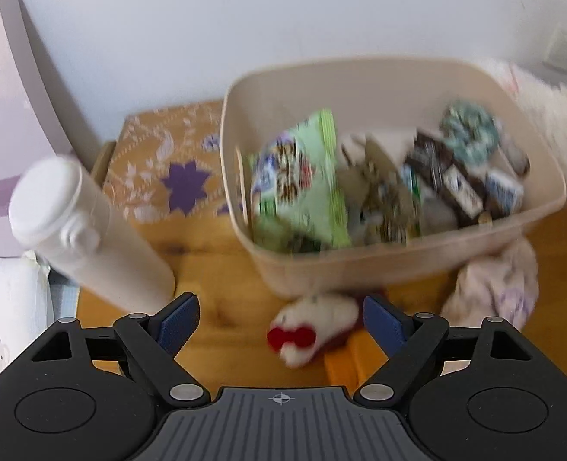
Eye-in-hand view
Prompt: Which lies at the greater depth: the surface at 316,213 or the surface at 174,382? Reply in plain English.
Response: The surface at 316,213, by depth.

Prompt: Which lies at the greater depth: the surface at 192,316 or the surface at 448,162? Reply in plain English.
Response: The surface at 448,162, by depth.

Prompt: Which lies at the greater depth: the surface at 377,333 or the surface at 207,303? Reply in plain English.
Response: The surface at 207,303, by depth.

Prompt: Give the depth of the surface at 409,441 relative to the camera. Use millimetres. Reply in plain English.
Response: 46 millimeters from the camera.

